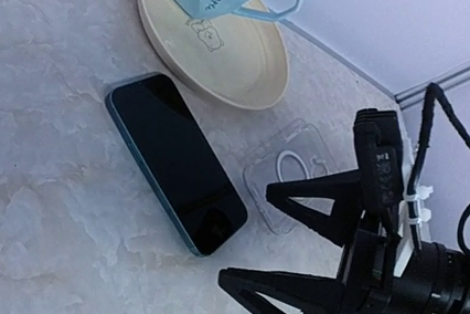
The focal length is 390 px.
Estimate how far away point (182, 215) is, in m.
0.290
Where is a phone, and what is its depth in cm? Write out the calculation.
Location: (169, 146)
Endpoints: (131, 81), (224, 242)
Apparent size = sqrt((224 - 131)^2 + (242 - 81)^2) = 186 px
Physical size: about 14.9 cm
Distance = focal length * physical size / apparent size = 390 * 14.9 / 186 = 31.2 cm
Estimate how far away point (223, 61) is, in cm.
39.4
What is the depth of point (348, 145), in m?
0.534
